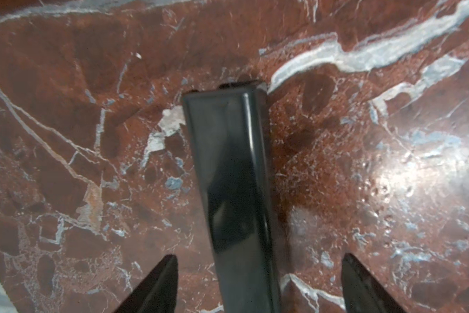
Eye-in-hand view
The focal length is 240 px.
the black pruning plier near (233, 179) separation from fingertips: 39 mm
